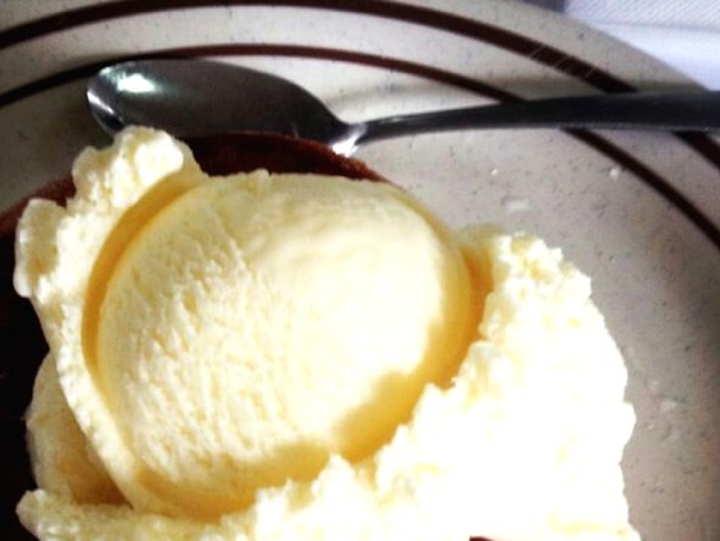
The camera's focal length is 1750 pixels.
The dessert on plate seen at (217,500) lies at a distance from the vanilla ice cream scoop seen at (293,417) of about 1.7 centimetres.
